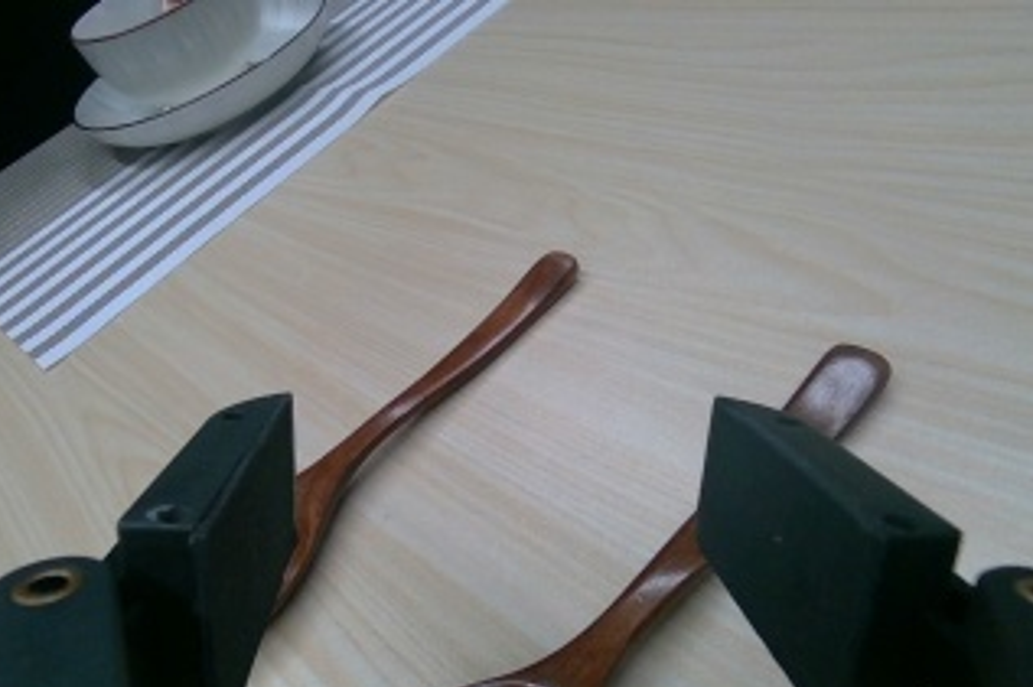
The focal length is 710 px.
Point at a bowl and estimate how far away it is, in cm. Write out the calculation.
Position in the image: (187, 40)
Edges: (79, 50), (242, 50)
Apparent size = 242 - 79 = 163 px
True size ≈ 9.2 cm
Depth = focal length * true size / apparent size = 710 * 9.2 / 163 = 40.1 cm
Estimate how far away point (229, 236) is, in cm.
34.9
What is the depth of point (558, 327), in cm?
23.1
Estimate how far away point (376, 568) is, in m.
0.193
